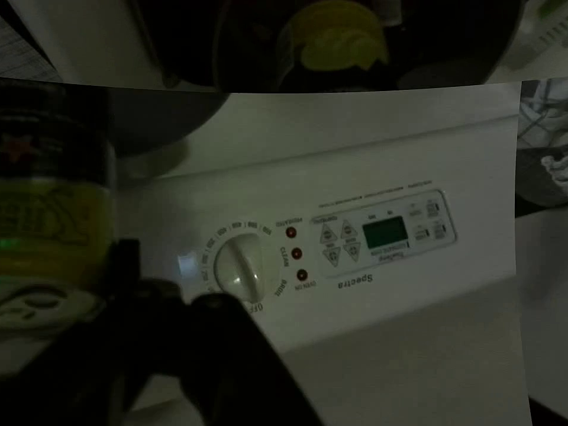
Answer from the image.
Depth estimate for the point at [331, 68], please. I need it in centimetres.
Roughly 18.1cm.
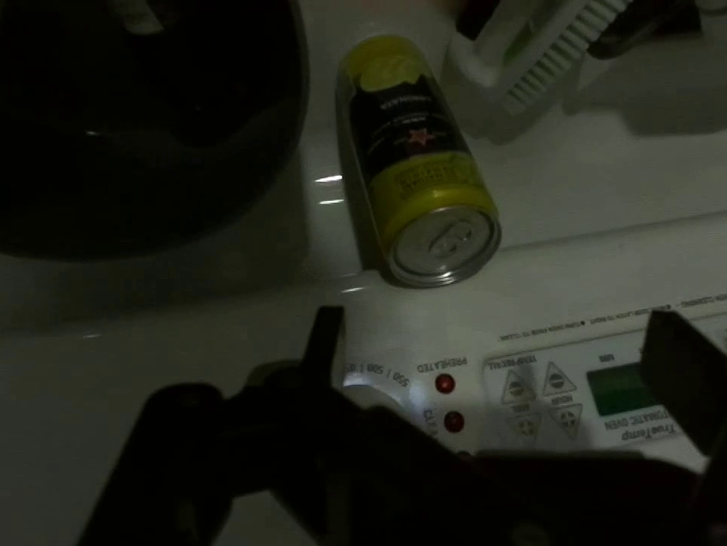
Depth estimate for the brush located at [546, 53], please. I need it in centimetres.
Roughly 30.9cm.
